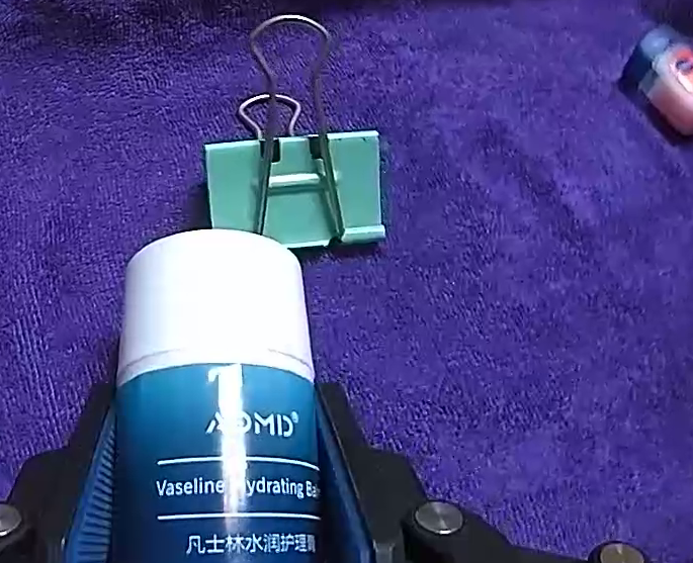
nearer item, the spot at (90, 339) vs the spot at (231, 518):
the spot at (231, 518)
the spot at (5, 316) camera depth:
13 centimeters
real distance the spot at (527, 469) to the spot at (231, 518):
7 centimeters
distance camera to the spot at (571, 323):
15 centimeters
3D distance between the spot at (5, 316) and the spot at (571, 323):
14 centimeters
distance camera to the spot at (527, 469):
13 centimeters
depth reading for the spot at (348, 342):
14 centimeters
